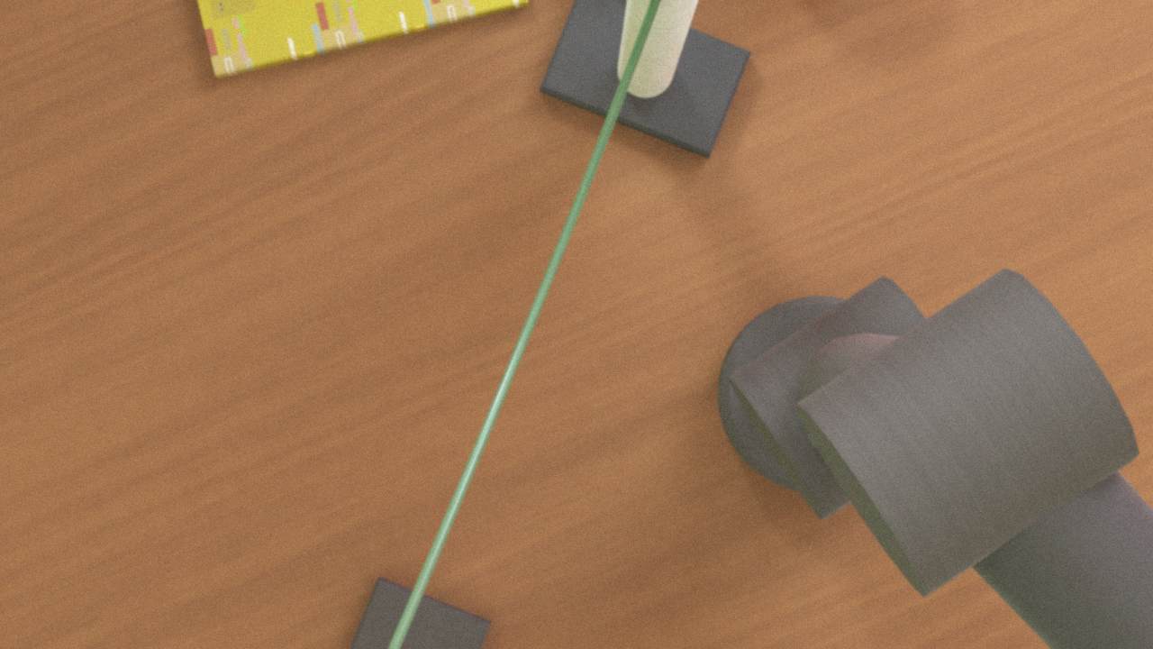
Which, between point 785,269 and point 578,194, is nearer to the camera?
point 578,194

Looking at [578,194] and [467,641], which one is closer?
[578,194]

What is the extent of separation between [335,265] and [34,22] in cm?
20.7

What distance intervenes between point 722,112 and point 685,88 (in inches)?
0.91

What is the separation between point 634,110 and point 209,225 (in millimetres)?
235

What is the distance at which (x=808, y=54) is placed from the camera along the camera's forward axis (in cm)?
109.8

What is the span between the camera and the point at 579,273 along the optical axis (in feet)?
3.59

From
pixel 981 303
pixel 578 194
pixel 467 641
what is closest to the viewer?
pixel 981 303

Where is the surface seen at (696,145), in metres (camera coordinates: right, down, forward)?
(0.063, -0.094, 1.082)

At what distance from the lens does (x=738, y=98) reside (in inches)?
43.21

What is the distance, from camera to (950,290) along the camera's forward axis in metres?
1.09

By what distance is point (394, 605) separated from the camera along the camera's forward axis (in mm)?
1076

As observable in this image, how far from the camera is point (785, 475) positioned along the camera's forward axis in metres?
1.06

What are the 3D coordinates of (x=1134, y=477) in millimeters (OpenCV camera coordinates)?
(297, 81, 1093)

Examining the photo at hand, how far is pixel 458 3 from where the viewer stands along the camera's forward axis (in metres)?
1.09

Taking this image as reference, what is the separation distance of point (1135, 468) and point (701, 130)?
293mm

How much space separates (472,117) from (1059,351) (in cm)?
50.0

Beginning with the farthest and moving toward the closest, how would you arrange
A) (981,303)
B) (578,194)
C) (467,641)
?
(467,641), (578,194), (981,303)

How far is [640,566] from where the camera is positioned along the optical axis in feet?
3.58

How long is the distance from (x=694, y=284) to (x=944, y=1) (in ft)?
0.66

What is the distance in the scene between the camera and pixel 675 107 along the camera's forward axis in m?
1.08

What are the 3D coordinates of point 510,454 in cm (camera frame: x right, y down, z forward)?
(-3.5, 6.9, 109.3)

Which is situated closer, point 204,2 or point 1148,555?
point 1148,555
